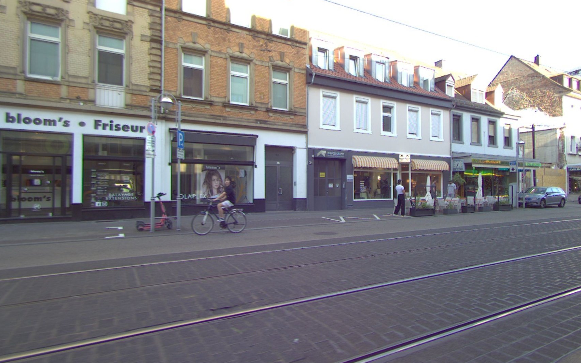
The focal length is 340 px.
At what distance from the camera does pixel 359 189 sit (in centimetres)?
2194

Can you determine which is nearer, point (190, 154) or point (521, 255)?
point (521, 255)

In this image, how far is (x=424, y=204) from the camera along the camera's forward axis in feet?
56.9

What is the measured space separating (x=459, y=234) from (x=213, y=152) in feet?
49.0

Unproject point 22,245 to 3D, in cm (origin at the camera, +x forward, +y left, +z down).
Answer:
(879, 678, 154)

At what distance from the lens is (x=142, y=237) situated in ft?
33.8

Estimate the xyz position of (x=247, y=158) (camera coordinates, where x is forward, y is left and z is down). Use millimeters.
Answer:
(17858, 2239, -1173)

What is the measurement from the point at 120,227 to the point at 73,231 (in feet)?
4.21

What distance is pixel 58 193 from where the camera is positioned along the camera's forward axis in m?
13.5

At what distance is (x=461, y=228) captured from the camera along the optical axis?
33.4ft

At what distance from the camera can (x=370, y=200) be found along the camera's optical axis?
20828mm

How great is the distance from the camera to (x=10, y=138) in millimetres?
14901

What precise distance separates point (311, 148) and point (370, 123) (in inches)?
187

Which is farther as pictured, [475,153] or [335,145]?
[475,153]

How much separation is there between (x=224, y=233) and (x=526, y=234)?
860 centimetres

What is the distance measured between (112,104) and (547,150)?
39.1 metres

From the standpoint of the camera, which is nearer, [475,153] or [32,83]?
[32,83]

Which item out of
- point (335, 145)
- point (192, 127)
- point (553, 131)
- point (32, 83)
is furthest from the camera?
point (553, 131)

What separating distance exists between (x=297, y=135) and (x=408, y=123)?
900cm

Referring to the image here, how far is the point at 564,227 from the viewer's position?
10195 millimetres

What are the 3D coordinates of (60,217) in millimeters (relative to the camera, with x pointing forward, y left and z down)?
(13245, 8798, 1318)

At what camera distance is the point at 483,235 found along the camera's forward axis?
879 cm

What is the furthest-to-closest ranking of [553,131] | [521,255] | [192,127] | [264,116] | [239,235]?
[553,131]
[264,116]
[192,127]
[239,235]
[521,255]
